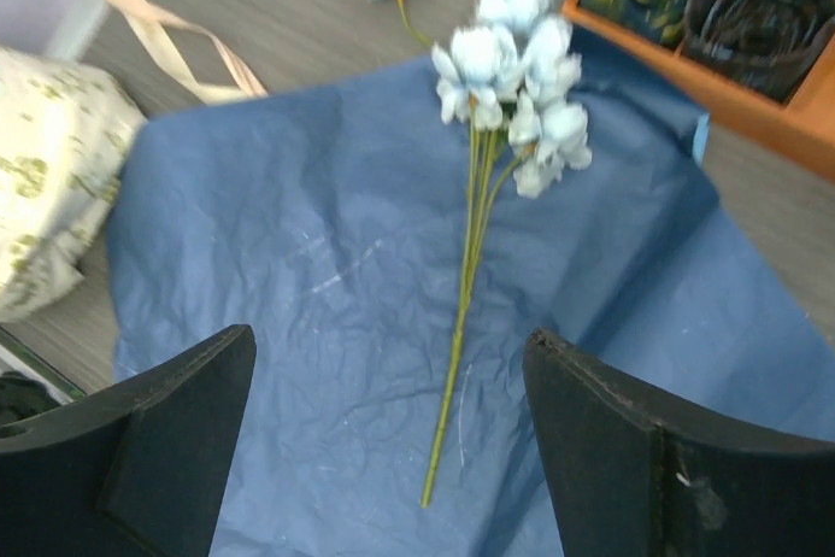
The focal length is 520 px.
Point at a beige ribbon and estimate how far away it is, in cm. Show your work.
Position in the image: (147, 17)
Edge pixels: (153, 58), (183, 19)
Span in the image = sqrt((183 - 153)**2 + (58 - 19)**2) = 49 px
Physical span ~ 4.6 cm
Distance = focal length * physical span / span in the image = 520 * 4.6 / 49 = 48.8 cm
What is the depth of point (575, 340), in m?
0.398
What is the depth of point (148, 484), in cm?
8.7
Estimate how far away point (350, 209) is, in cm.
44.0
